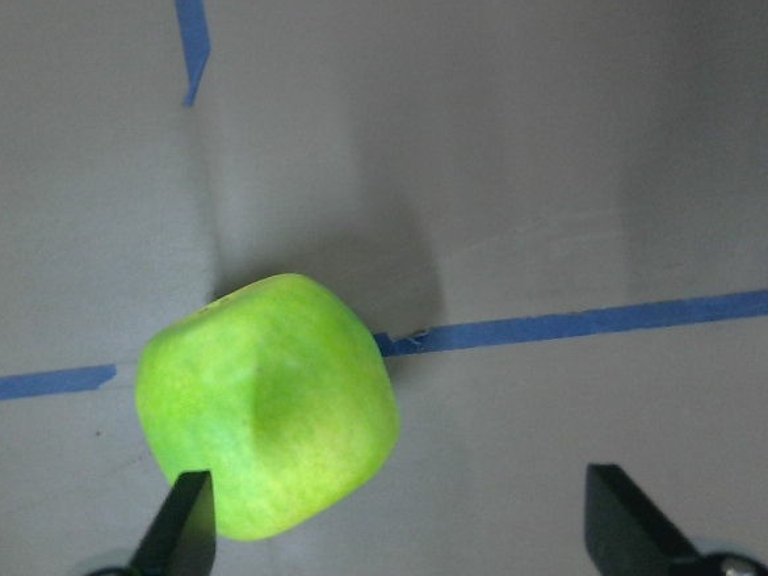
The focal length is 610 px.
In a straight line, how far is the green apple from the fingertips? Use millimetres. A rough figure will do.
Estimated at 44 mm.
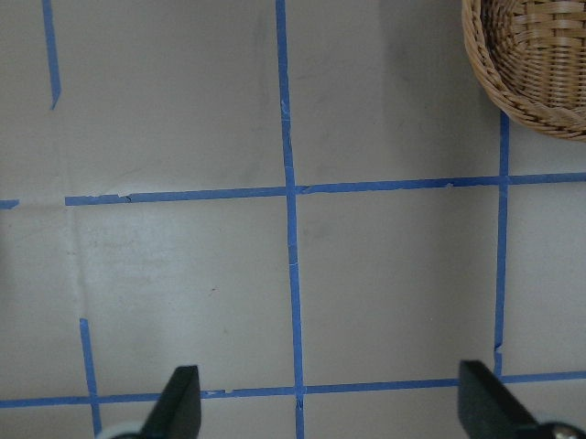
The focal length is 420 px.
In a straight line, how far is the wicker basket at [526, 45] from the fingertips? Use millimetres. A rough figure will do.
Estimated at 430 mm.
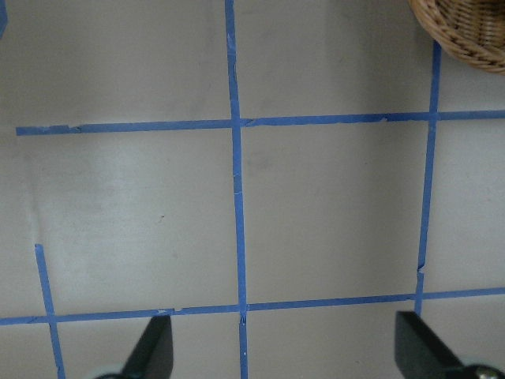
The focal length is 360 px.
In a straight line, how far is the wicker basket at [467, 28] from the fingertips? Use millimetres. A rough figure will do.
Estimated at 408 mm.
